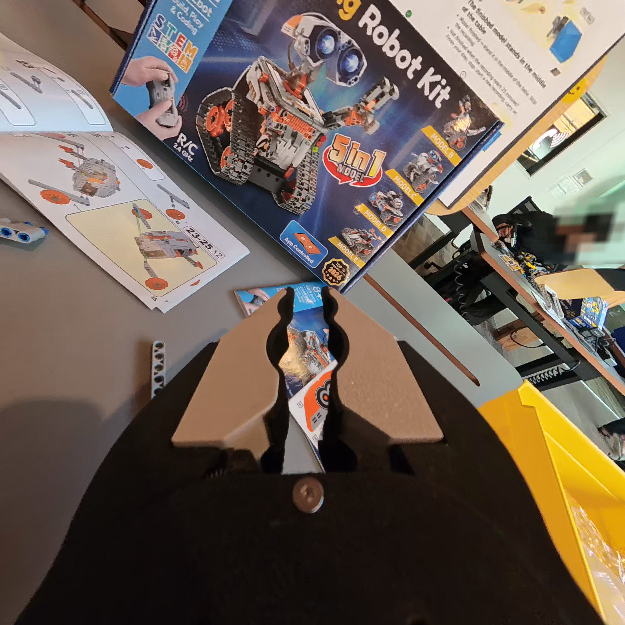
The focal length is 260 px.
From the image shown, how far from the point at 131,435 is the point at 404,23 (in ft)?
1.145

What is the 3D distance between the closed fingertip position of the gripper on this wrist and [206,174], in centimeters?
21.9

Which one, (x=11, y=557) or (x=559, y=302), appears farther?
(x=559, y=302)

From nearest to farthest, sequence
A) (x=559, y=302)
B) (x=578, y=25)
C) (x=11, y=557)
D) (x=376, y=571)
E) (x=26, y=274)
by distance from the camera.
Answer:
1. (x=376, y=571)
2. (x=11, y=557)
3. (x=26, y=274)
4. (x=578, y=25)
5. (x=559, y=302)

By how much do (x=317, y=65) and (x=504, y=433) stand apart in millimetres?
390

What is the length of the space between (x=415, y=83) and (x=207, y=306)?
275mm

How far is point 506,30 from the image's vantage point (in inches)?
10.75

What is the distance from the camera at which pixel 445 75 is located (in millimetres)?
235

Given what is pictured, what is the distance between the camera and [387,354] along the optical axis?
8.9cm

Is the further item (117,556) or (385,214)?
(385,214)

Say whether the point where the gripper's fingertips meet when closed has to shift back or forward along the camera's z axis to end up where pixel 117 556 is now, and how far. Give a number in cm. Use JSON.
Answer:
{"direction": "back", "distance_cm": 11.0}

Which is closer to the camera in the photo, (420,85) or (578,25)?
(420,85)

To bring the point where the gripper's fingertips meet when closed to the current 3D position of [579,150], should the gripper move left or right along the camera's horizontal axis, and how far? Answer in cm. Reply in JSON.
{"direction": "right", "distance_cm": 323.9}

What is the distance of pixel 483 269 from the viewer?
1.612 meters

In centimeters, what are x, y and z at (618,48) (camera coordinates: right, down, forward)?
(311.6, -268.2, 266.9)

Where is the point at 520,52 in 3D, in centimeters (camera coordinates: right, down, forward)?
(21.9, -27.4, 27.7)

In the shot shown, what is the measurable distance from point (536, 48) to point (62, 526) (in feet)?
1.754

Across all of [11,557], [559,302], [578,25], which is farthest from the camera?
[559,302]

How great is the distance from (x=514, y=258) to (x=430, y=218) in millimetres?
2528

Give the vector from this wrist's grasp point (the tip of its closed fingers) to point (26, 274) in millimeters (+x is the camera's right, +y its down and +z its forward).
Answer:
(-179, -11, 13)

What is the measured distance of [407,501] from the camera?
49 mm

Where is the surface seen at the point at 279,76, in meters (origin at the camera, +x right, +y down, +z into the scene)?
(-0.031, -0.224, 0.248)

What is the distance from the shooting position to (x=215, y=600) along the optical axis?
0.127ft

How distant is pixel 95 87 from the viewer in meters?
0.299

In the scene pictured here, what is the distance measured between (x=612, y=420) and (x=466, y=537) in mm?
5819

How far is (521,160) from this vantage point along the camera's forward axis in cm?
343.8

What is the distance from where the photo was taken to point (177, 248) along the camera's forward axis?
9.50 inches
